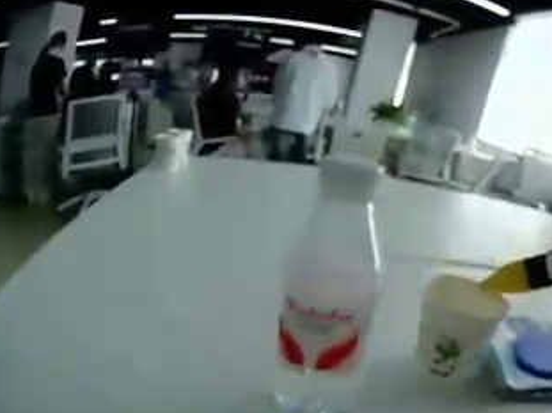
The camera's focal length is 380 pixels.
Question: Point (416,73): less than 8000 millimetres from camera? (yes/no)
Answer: Yes

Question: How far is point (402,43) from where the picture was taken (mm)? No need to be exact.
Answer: 5243

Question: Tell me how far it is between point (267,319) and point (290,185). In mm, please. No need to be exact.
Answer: 532

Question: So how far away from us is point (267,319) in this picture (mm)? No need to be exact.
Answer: 348

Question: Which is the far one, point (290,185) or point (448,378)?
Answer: point (290,185)

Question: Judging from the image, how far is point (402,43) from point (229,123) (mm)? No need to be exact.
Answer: 3815

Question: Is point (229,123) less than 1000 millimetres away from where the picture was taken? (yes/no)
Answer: No

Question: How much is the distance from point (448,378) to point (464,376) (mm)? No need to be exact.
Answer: 33

